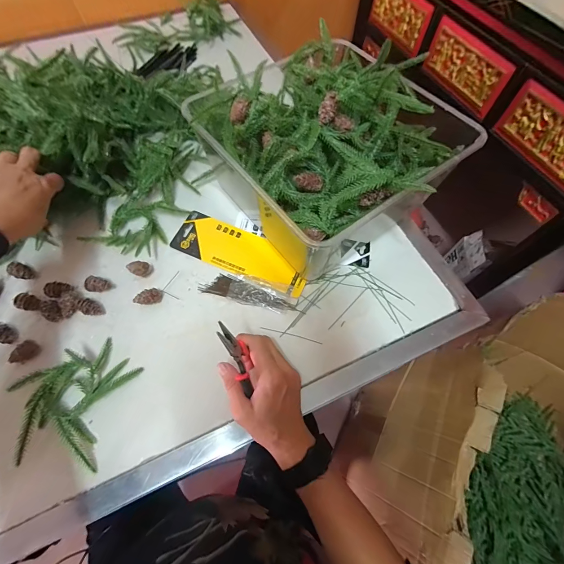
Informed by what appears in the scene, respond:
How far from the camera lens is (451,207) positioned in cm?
121.8

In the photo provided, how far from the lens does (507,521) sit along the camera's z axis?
2.670 feet

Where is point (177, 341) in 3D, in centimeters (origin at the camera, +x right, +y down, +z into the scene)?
(-14.4, 8.1, 40.2)

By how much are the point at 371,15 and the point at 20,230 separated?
1.131 meters

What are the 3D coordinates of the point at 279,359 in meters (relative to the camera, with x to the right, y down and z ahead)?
(-0.003, 0.090, 0.341)

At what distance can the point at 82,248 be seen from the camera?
467 mm

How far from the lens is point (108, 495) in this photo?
0.325m

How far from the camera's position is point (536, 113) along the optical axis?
631 mm

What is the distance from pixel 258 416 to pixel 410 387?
63.6cm

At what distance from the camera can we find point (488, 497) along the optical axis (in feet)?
2.685

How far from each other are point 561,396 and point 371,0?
4.558ft

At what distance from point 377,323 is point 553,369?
0.893 metres

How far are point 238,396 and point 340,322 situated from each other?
0.581 feet

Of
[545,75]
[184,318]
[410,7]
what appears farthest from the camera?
[410,7]

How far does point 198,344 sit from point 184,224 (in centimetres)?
20.2

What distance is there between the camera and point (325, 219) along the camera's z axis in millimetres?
345

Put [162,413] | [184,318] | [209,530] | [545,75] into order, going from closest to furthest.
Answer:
1. [209,530]
2. [162,413]
3. [184,318]
4. [545,75]

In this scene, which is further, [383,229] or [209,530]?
[383,229]

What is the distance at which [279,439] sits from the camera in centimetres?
31.1

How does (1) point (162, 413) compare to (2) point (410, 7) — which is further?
(2) point (410, 7)

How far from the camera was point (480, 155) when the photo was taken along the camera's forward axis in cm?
107.8

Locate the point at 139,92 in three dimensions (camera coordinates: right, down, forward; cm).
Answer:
(-25.1, -33.6, 52.0)

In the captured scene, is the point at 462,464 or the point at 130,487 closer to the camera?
the point at 130,487
